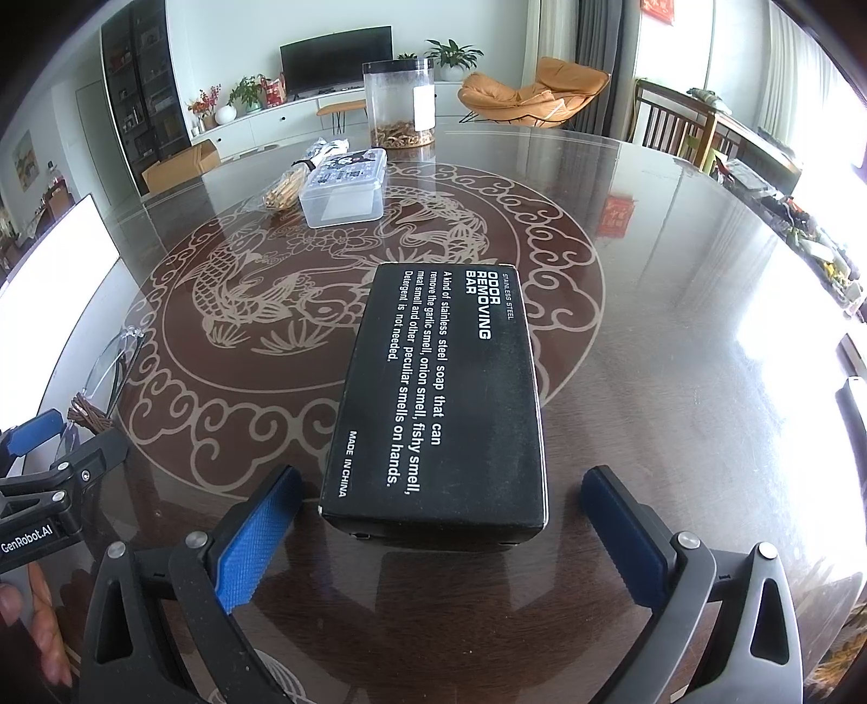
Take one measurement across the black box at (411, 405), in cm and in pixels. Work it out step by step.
Real size ≈ 5.9 cm
Endpoints: (341, 404), (538, 407)
Size in the image = √((538 − 341)² + (407 − 404)²) = 197 px
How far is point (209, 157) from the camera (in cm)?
204.4
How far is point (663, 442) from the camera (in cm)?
12.9
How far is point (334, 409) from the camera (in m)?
0.143
